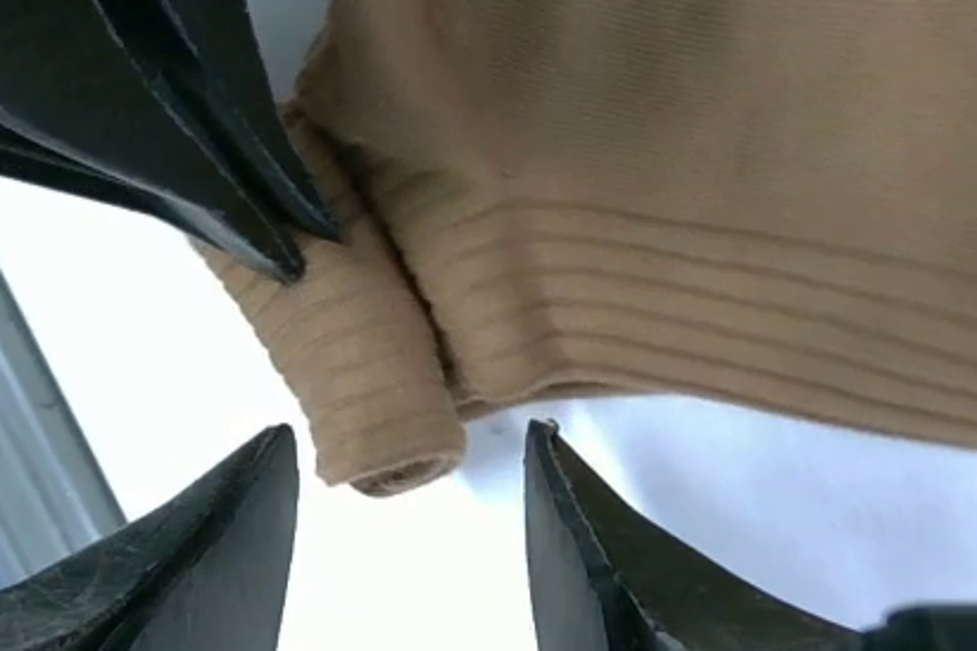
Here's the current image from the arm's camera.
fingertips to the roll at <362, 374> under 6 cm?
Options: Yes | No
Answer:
Yes
